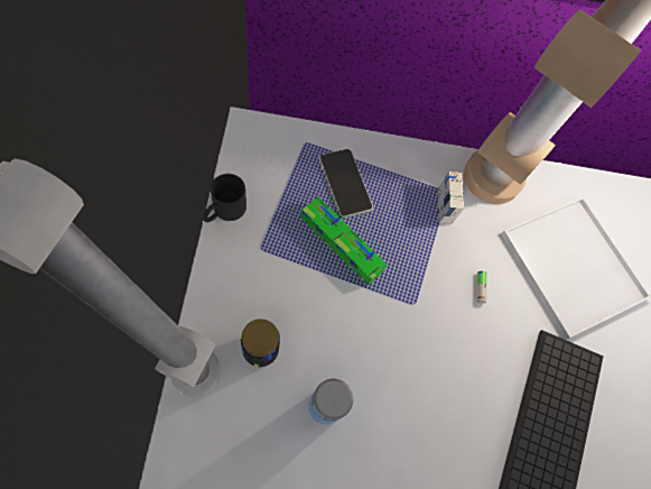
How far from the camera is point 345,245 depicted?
1.090 m

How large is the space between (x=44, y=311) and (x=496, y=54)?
1.457 meters

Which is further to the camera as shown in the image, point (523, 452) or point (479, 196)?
point (479, 196)

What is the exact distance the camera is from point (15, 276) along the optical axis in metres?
1.665

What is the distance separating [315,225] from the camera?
111.1 cm

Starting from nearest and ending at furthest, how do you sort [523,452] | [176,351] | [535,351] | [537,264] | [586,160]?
[176,351] → [523,452] → [535,351] → [537,264] → [586,160]

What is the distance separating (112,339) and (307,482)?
91.7 cm

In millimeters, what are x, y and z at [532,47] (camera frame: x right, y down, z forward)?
(481, -456, 1280)

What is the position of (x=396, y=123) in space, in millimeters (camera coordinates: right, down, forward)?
(207, -354, 1611)

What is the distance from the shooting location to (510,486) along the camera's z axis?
3.187 ft

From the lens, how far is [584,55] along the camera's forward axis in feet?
2.676

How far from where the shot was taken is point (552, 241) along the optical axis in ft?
3.887

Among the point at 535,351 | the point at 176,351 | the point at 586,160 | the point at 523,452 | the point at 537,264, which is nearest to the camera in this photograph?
the point at 176,351

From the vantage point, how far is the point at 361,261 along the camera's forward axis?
3.542 ft

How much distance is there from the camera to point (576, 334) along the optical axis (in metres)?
1.112

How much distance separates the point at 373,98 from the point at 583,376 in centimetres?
88.1

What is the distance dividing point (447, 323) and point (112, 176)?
4.169ft

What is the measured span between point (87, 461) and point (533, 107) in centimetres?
142.6

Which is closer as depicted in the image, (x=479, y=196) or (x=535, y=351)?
(x=535, y=351)

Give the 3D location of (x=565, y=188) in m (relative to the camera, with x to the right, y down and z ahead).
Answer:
(0.542, -0.125, 1.243)

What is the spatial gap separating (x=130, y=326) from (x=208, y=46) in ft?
5.496

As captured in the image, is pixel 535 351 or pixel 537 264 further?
pixel 537 264

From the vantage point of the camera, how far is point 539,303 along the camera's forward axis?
1.130m
